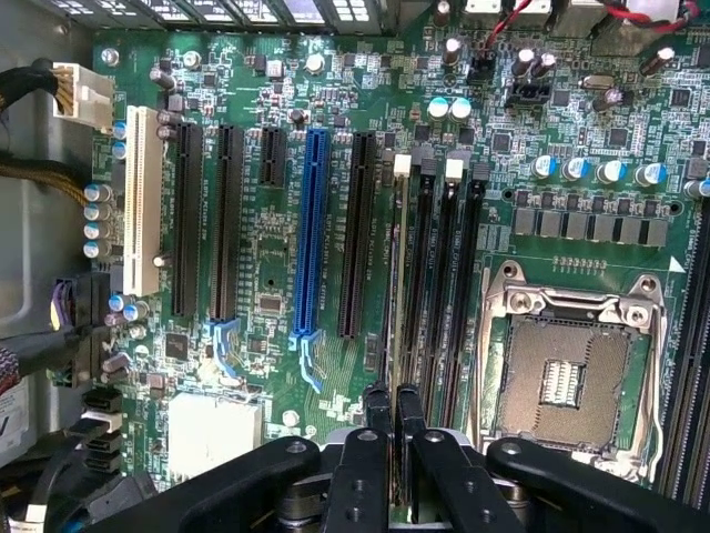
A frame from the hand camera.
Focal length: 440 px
measured distance the ram at (392, 333) to the empty processor socket at (571, 366) (centimeters) = 8
the ram at (392, 333) depth from viewpoint (centimeters) = 20
range to the empty processor socket at (571, 366) (centimeters) = 19
range the spot at (434, 103) to the spot at (652, 294) (centimeters) = 12
